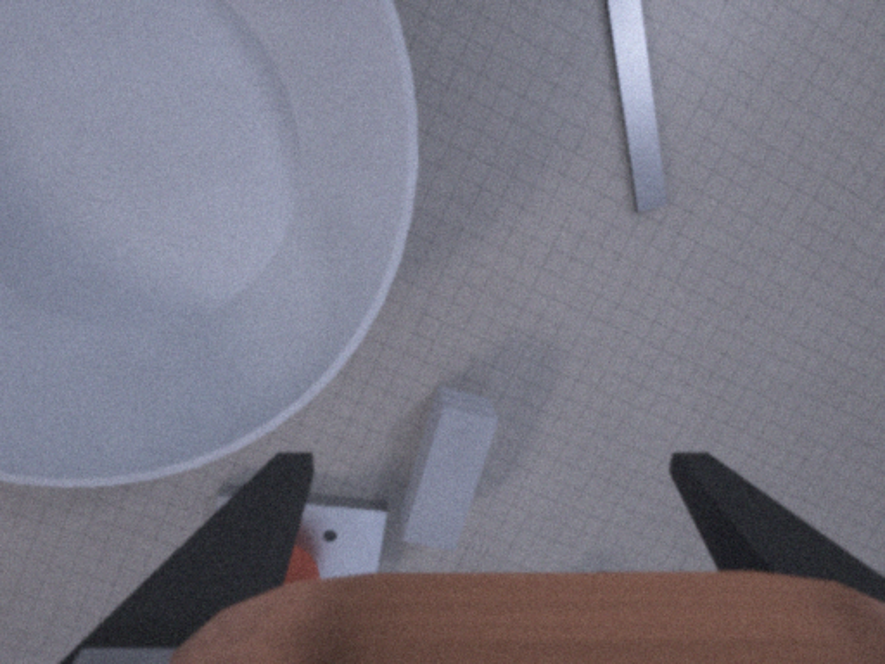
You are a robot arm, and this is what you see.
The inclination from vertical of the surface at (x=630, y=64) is 90°.
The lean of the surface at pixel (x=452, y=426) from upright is 90°.
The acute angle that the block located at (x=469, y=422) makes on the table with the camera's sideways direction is 74°.
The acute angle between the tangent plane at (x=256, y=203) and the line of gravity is 90°.
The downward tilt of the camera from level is 75°.
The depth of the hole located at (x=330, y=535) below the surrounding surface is 0.2 inches.
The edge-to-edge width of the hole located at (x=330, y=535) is 0.2 inches.
